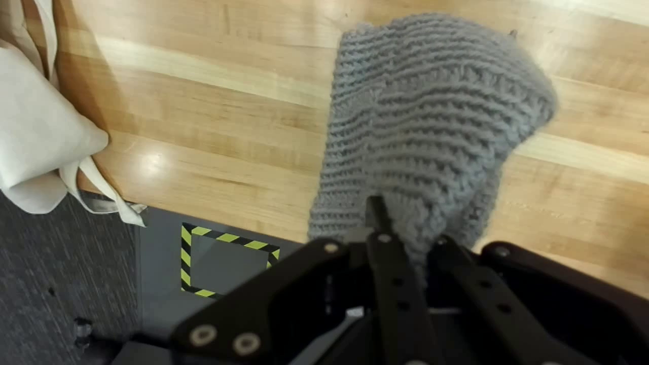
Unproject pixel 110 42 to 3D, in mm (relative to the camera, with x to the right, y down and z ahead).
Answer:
(-219, -144, 381)

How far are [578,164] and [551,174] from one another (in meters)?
0.03

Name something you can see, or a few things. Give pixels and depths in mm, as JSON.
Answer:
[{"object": "ribbed cloth", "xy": [431, 117], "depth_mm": 149}]

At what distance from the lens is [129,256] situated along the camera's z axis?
1.79m

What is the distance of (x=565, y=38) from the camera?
32.7 centimetres

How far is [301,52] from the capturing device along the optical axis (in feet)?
1.19

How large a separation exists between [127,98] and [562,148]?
0.46 meters

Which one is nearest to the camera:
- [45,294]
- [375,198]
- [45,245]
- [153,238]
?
[375,198]

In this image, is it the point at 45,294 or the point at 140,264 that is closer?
the point at 140,264

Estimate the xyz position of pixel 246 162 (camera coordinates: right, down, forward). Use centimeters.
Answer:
(-9.0, -2.3, 42.5)

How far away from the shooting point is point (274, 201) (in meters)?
0.45

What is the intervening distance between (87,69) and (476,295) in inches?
17.62

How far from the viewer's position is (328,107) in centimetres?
37.9

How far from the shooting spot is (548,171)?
387 mm

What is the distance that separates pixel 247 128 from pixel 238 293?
1.072 feet

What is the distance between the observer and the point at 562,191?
1.295 ft

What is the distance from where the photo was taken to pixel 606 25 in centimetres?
31.8

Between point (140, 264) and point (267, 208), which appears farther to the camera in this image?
point (140, 264)
